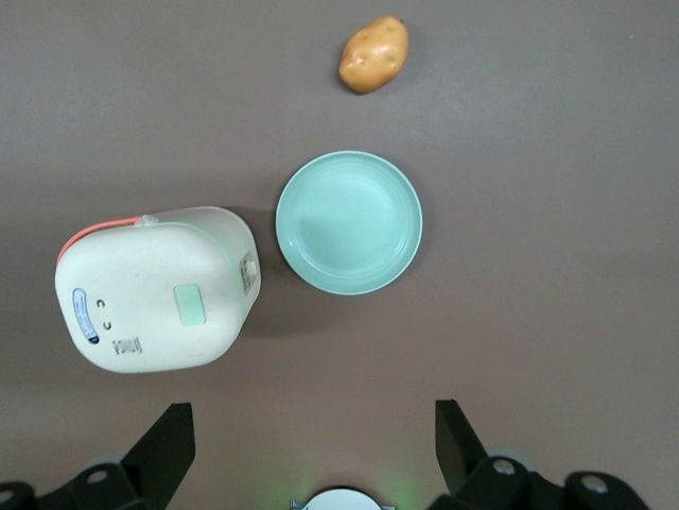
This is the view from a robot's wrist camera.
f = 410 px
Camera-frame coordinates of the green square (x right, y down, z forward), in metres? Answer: -0.157, 0.050, 0.419
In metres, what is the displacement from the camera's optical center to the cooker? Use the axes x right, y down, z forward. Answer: -0.188, 0.034, 0.415
